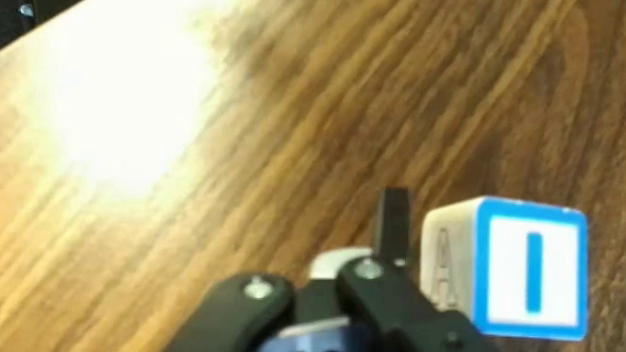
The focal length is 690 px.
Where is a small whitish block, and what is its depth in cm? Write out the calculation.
Pixel: (509, 270)
Endpoints: (500, 336), (509, 199)
Size in the image = √((509 - 500)² + (336 - 199)²) = 137 px
Real size ≈ 3.0 cm
Depth = focal length × real size / size in the image = 690 × 3.0 / 137 = 15.1 cm
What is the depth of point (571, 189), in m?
0.198
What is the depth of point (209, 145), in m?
0.165
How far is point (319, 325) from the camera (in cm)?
11.4
